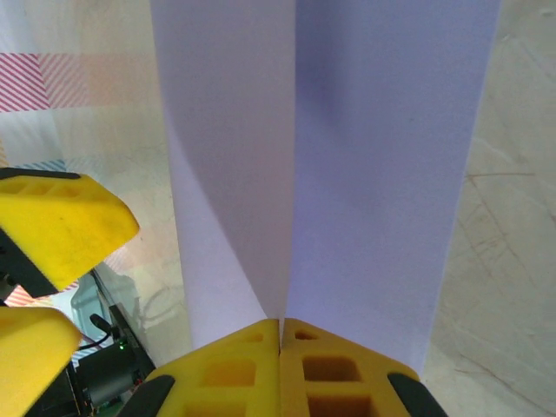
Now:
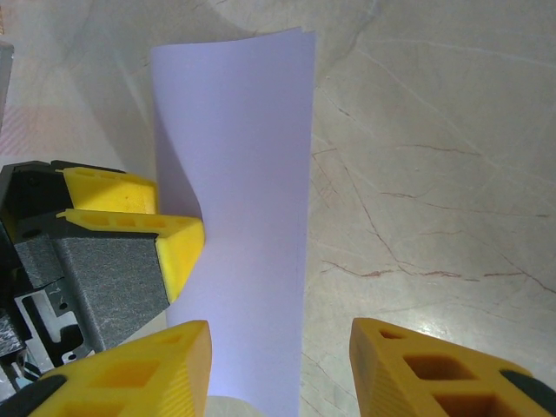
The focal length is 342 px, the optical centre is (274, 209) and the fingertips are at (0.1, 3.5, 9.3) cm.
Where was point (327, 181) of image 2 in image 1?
[496, 230]
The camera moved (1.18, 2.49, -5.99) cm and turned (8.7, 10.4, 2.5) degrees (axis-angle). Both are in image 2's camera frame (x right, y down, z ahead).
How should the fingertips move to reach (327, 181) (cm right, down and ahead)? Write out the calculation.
Same point in image 1: (496, 230)
Lens distortion: small
Corrected for the turn = (496, 230) rotated by (-8.7, -10.4, -2.5) degrees = (421, 271)
Shift in x = 421 - 327 = 94 px
Pixels from centre = 421 - 274 = 147 px
Depth = (focal length * move right - pixels from centre * move ahead) / shift = (342 * 1.18 - 147 * (-5.99)) / 94 = (403.56 - (-880.53)) / 94 = 1284.09 / 94 = 13.7 cm
Right of the camera = (x - centre x) * depth / focal length = (327 - 274) * 13.7 / 342 = 2.1 cm
Down from the camera = (y - centre y) * depth / focal length = (181 - 209) * 13.7 / 342 = -1.1 cm
From the fingertips = (right, down, depth) - fingertips = (2.1, -1.1, 13.7) - (0.1, 3.5, 9.3) = (2.0, -4.6, 4.4) cm
Between the fingers? no
